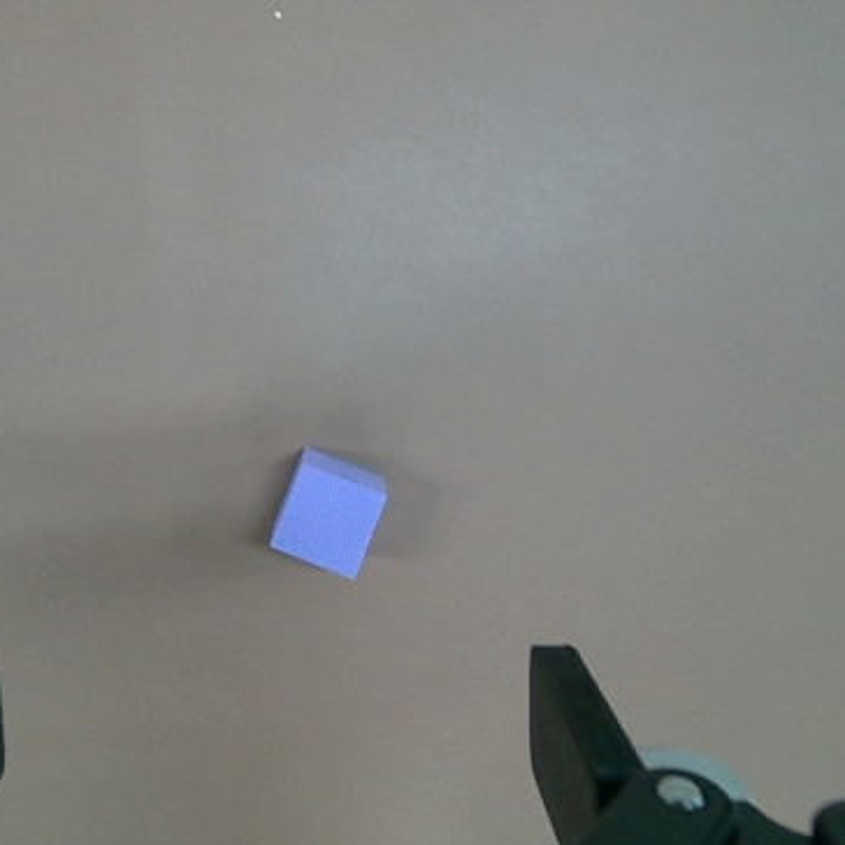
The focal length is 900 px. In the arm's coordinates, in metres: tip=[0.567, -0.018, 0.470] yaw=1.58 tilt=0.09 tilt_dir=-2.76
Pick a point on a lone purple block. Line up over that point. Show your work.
Lone purple block: at (326, 514)
Spot straight below the gripper: (326, 399)
Gap right in the picture ≈ 0.000 m
Gap up in the picture ≈ -0.069 m
Picture right, in the arm's axes = (cos(yaw), sin(yaw)) = (cos(1.58), sin(1.58)) = (-0.009, 1.000)
Picture up, in the arm's axes = (-sin(yaw), cos(yaw)) = (-1.000, -0.009)
Move = gap right × picture right + gap up × picture up = 0.000 × (-0.009, 1.000) + (-0.069) × (-1.000, -0.009) = (0.069, 0.001) m
Goal = tip + move = (0.567, -0.018) + (0.069, 0.001) = (0.636, -0.017) m
Length of the move = √(0.069² + 0.001²) = 0.069 m
Lined up to begin with (within 0.02 m)? 0.069 ≥ 0.02, so no
